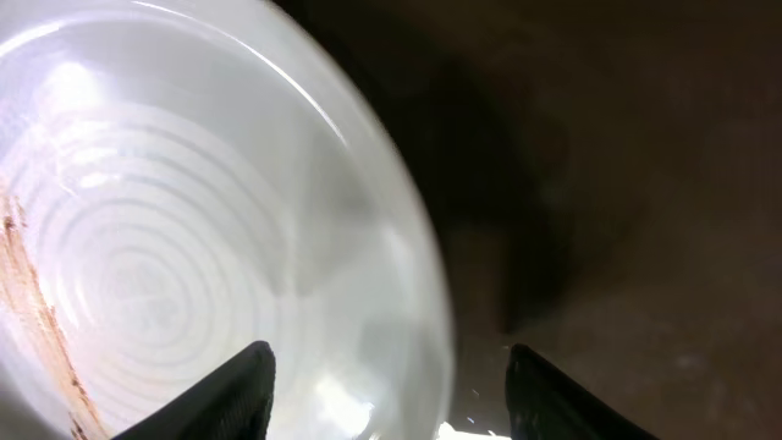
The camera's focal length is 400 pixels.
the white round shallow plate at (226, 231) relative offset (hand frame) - 45 mm to the left; 22 mm up; 27 mm forward
